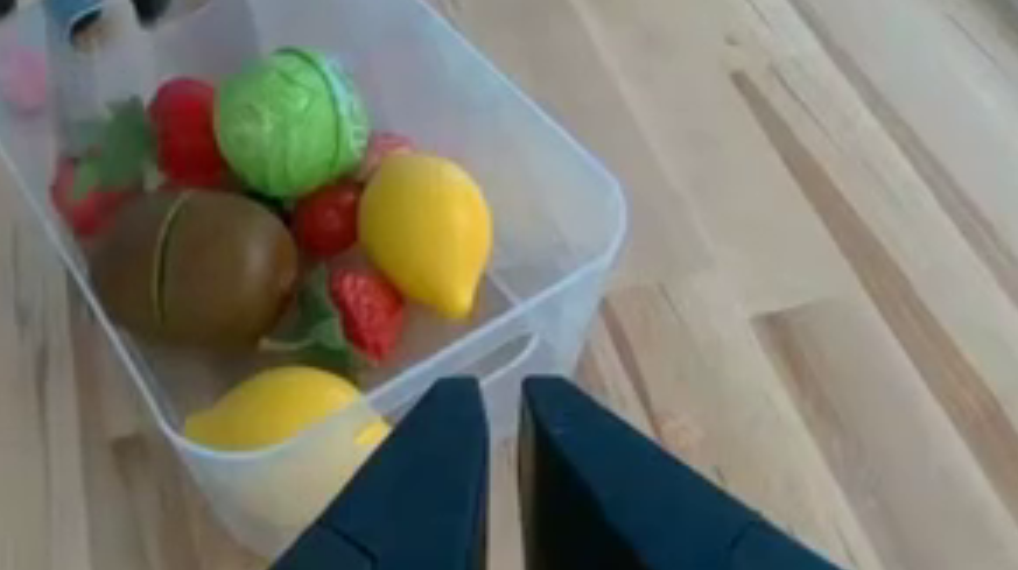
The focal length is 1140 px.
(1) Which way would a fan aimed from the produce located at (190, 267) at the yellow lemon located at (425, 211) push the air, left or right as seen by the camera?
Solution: right
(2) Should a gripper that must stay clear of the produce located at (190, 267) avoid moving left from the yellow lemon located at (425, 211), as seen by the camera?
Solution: yes
